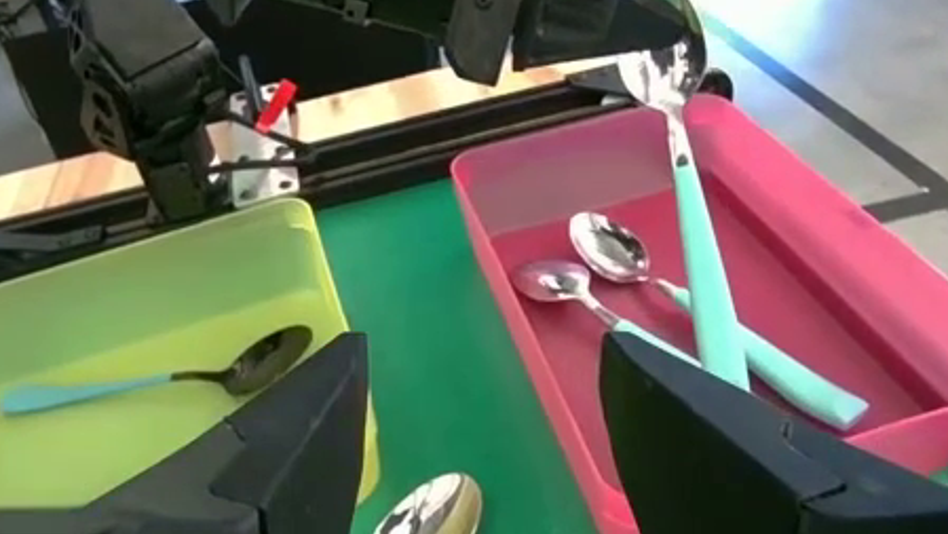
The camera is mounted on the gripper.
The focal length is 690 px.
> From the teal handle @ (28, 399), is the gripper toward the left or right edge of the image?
right
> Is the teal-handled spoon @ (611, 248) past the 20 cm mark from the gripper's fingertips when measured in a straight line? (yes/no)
yes
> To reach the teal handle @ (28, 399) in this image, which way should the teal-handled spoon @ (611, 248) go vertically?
down
